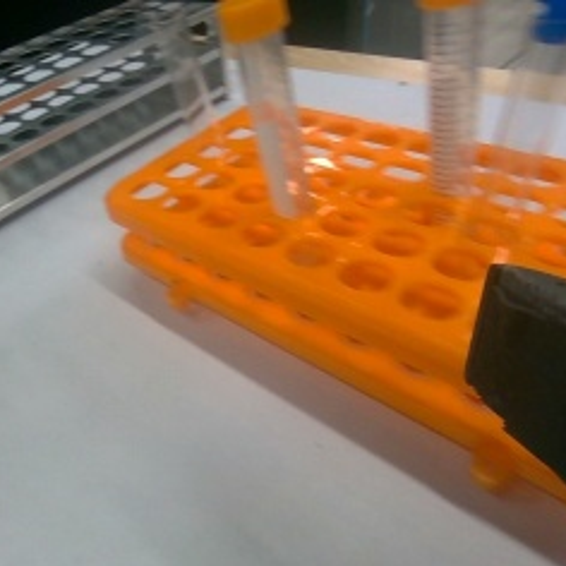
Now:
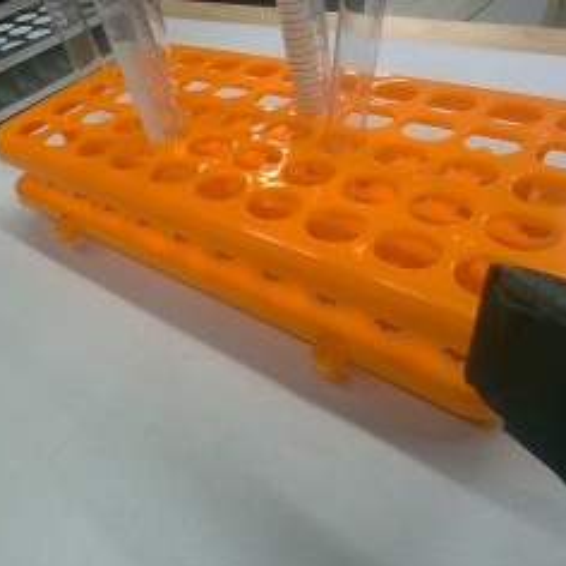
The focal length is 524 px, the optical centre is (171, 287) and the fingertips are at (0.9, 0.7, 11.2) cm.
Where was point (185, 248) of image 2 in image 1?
[313, 327]
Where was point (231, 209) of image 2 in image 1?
[364, 293]
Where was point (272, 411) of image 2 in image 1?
[418, 515]
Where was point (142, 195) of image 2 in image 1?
[261, 269]
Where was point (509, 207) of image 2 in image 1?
out of view
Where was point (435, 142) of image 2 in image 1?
out of view
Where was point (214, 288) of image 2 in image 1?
[350, 376]
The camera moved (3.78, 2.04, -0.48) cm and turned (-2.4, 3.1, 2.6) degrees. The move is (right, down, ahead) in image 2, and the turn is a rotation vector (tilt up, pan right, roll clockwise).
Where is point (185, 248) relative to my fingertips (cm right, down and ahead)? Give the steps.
Match in image 1: (313, 327)
Lens distortion: small
Corrected for the turn = (313, 327) rotated by (2.4, -3.1, -2.6) degrees = (284, 299)
Parallax in x = 284 - 185 = 99 px
Pixels from centre = 284 - 171 = 113 px
Depth = (focal length * move right - pixels from centre * move ahead) / parallax = (524 * 3.78 - 113 * (-0.48)) / 99 = (1980.72 - (-54.24)) / 99 = 2034.96 / 99 = 20.6 cm
Right of the camera = (x - centre x) * depth / focal length = (185 - 171) * 20.6 / 524 = 0.6 cm
Down from the camera = (y - centre y) * depth / focal length = (248 - 287) * 20.6 / 524 = -1.5 cm
Offset = (right, down, depth) - fingertips = (0.6, -1.5, 20.6) - (0.9, 0.7, 11.2) = (-0.3, -2.2, 9.4) cm
Would the fingertips close on that exact spot? no
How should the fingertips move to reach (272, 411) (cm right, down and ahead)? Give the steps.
Match in image 1: (418, 515)
Lens distortion: small
Corrected for the turn = (418, 515) rotated by (2.4, -3.1, -2.6) degrees = (390, 474)
Parallax in x = 390 - 272 = 118 px
Pixels from centre = 390 - 171 = 219 px
Depth = (focal length * move right - pixels from centre * move ahead) / parallax = (524 * 3.78 - 219 * (-0.48)) / 118 = (1980.72 - (-105.12)) / 118 = 2085.84 / 118 = 17.7 cm
Right of the camera = (x - centre x) * depth / focal length = (272 - 171) * 17.7 / 524 = 3.4 cm
Down from the camera = (y - centre y) * depth / focal length = (411 - 287) * 17.7 / 524 = 4.2 cm
Offset = (right, down, depth) - fingertips = (3.4, 4.2, 17.7) - (0.9, 0.7, 11.2) = (2.5, 3.5, 6.5) cm
Would the fingertips close on that exact spot? no
